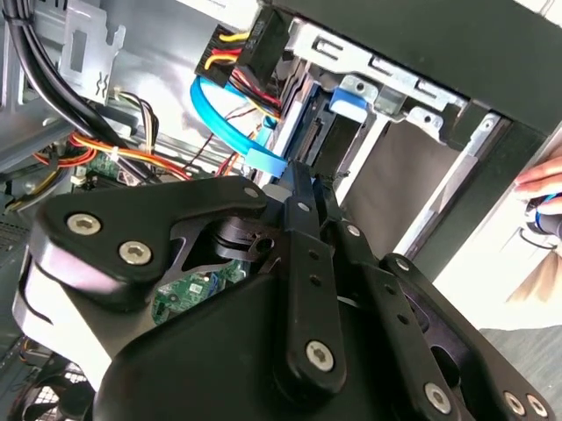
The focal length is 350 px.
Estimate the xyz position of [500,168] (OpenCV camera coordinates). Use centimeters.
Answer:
(10.0, -1.8, 15.6)

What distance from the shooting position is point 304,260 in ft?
0.291

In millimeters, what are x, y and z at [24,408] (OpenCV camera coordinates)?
(-235, 184, 317)

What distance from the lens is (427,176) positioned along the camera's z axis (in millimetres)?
202

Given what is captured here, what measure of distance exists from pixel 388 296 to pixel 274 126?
16.4 centimetres

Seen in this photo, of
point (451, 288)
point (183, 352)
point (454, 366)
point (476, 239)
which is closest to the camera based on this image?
point (183, 352)

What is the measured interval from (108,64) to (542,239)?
1.518 ft

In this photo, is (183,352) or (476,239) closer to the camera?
(183,352)

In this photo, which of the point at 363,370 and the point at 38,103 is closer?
the point at 363,370

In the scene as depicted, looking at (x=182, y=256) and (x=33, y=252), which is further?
(x=182, y=256)

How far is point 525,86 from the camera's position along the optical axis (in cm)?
14.0

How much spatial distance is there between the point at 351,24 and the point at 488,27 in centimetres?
5.2

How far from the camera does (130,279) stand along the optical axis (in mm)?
64

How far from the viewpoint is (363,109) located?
153 millimetres

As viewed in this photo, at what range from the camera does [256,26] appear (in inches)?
5.08

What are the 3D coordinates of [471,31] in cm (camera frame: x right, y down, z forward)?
(7.2, -6.7, 13.0)

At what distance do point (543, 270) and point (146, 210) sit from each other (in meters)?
0.524

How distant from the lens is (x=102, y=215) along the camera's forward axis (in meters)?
0.074

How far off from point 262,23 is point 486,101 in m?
0.096

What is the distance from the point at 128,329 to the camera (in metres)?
0.067

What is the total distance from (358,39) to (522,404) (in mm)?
123

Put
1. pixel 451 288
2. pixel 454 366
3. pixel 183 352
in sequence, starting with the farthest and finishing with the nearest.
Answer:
1. pixel 451 288
2. pixel 454 366
3. pixel 183 352

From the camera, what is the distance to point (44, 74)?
0.180 meters
